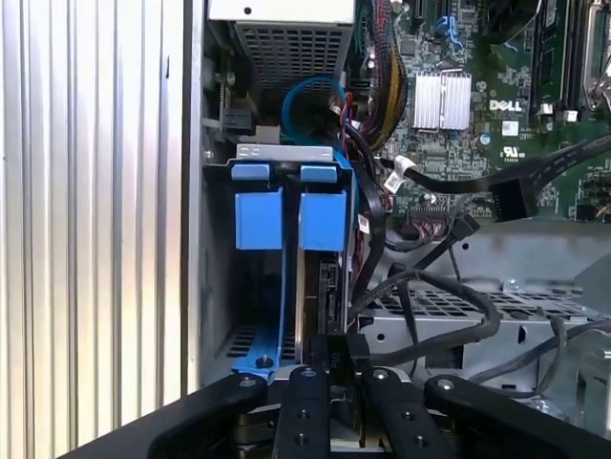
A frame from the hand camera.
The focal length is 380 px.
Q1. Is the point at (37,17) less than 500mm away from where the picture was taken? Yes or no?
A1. yes

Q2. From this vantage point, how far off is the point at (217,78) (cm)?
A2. roughly 18.3cm

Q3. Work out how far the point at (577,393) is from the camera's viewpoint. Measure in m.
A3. roughly 0.201m

